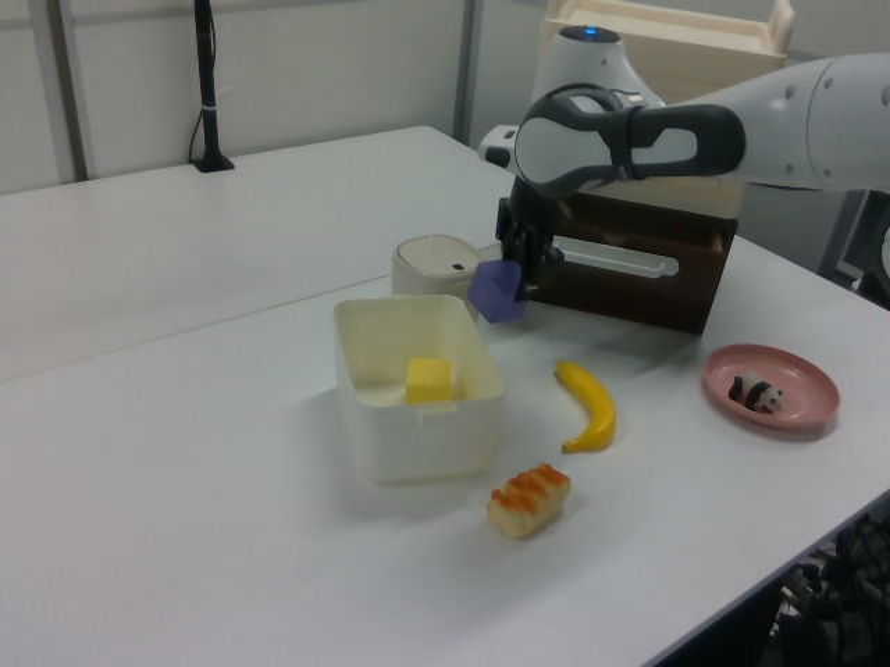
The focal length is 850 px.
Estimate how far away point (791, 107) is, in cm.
69.3
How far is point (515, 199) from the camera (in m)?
1.048
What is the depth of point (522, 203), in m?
1.038
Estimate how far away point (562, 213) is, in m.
1.044
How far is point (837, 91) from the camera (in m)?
0.665
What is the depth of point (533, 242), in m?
1.074
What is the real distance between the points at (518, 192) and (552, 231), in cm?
6.6
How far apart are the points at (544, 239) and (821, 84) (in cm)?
42.5
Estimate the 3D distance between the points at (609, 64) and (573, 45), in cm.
4.4
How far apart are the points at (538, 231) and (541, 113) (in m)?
0.230
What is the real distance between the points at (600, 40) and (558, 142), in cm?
15.0
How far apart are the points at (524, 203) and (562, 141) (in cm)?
20.9
